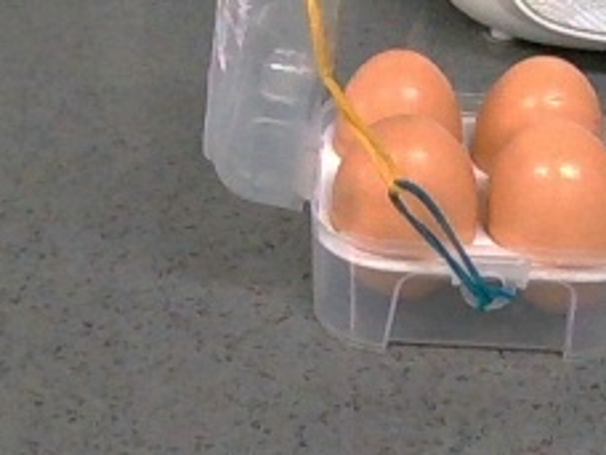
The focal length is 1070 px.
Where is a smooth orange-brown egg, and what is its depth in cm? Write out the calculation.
Pixel: (538, 89)
Edge pixels: (475, 126), (592, 88)
Apparent span = √((592 − 475)² + (126 − 88)²) = 123 px
Real span ≈ 3.8 cm
Distance = focal length × real span ÷ apparent span = 1070 × 3.8 ÷ 123 = 33.1 cm
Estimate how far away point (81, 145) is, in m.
0.414
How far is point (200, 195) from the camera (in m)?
0.384
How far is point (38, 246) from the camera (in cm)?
35.1
